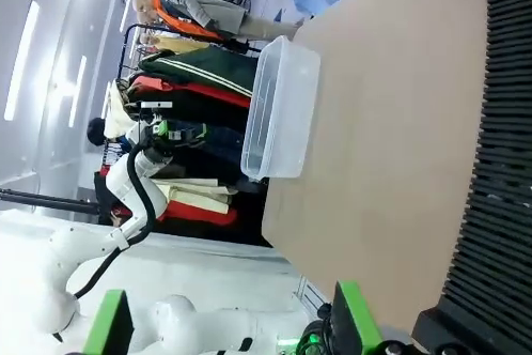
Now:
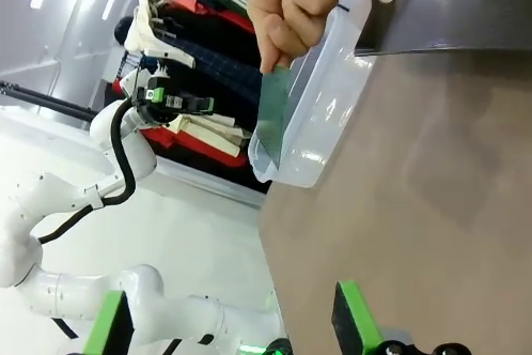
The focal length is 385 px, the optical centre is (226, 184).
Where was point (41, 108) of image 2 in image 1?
[36, 208]
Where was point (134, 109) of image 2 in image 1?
[141, 153]
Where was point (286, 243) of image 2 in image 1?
[293, 229]
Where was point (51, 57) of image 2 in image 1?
[29, 168]
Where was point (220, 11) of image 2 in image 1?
[184, 84]
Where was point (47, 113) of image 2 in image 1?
[43, 212]
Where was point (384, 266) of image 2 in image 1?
[369, 187]
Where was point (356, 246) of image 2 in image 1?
[345, 190]
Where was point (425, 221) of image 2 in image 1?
[385, 140]
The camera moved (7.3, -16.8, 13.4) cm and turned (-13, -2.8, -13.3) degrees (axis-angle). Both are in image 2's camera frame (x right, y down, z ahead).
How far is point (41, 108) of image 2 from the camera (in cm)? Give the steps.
In image 1: (36, 208)
Lens distortion: too large to triangulate
Depth by eye ~ 210.7 cm
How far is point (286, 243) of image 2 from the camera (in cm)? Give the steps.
In image 1: (293, 229)
Lens distortion: small
Without the rotation = (293, 229) rotated by (13, 2.8, 13.3) degrees = (310, 159)
Shift in y = 159 - 243 = -84 px
Pixels from centre = 159 - 184 = -25 px
Depth = (focal length * move down - pixels from centre * move ahead) / shift = (385 * (-16.8) - (-25) * 13.4) / (-84) = (-6468 - (-335)) / (-84) = -6133 / (-84) = 73.0 cm
